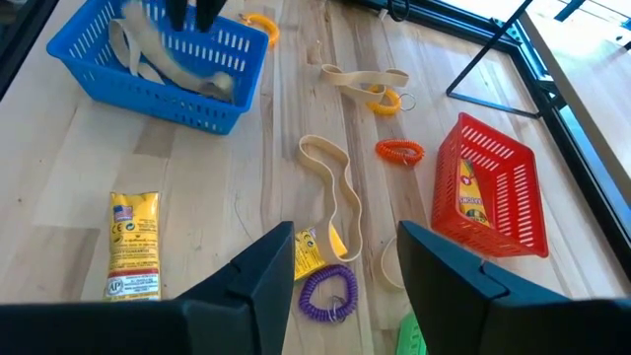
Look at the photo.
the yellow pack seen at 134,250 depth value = 221 mm
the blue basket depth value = 342 mm
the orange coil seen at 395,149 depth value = 396 mm
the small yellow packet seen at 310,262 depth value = 272 mm
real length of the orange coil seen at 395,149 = 62 mm
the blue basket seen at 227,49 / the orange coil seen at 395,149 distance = 226 mm
